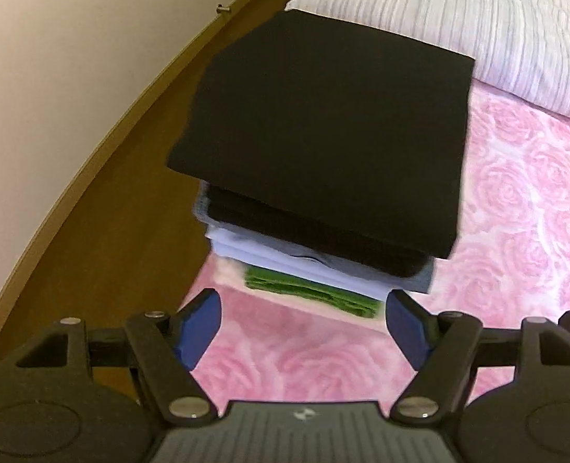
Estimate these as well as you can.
By my estimate, the spot at 38,220 is 43.5 inches from the camera.
The spot at 188,43 has a depth from the camera of 59.4 inches.
For the spot at 381,147 versus the spot at 291,285, closer to the camera is the spot at 381,147.
The range from the camera to the spot at 19,284 is 42.6 inches.
The spot at 32,197 is at a depth of 41.4 inches.
The estimated depth of the spot at 39,253 from the camera is 45.2 inches.
